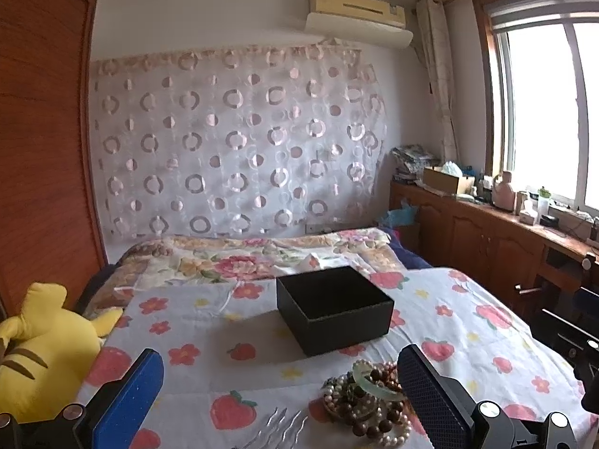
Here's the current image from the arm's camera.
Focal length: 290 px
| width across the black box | 6 inches. |
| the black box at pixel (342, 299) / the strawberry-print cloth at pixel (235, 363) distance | 8 inches. |
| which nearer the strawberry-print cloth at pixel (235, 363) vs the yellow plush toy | The strawberry-print cloth. |
